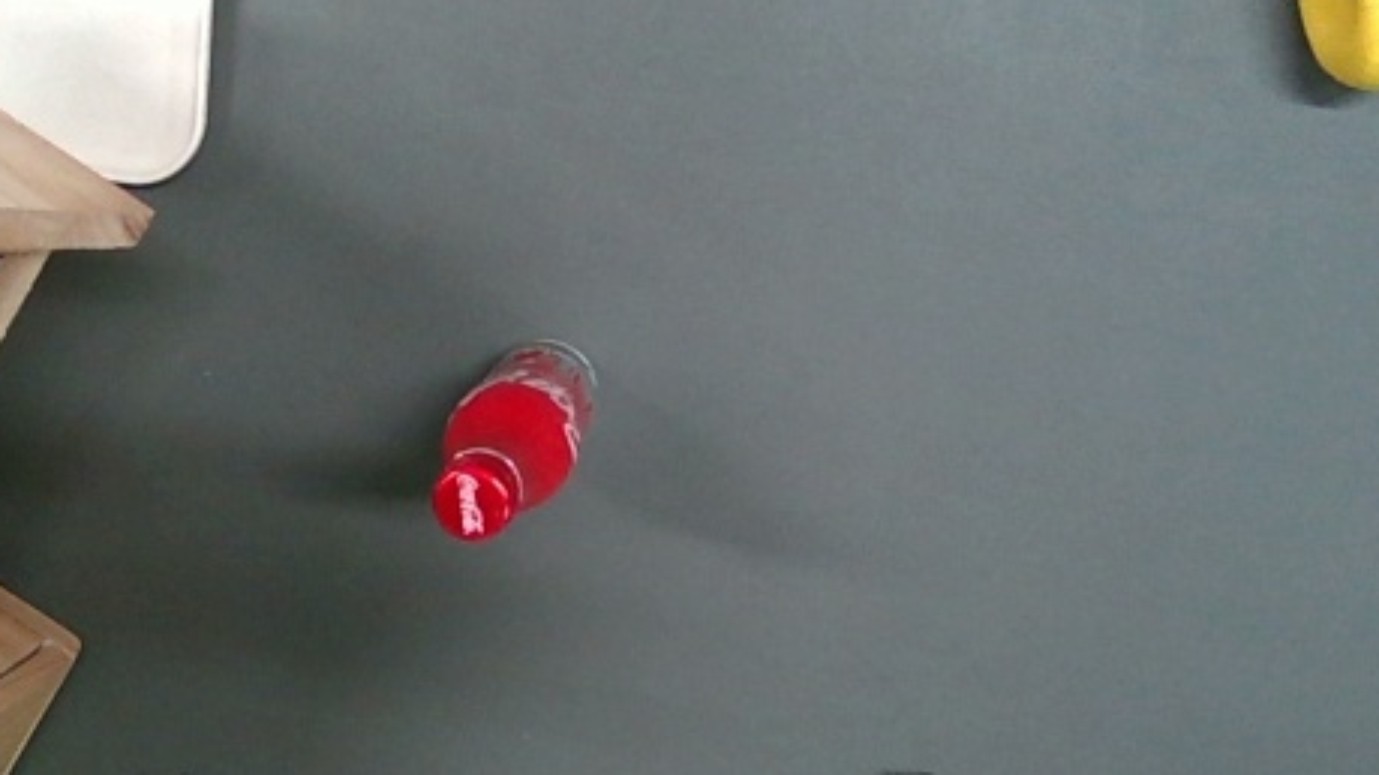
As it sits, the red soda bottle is 19.1 centimetres tall.
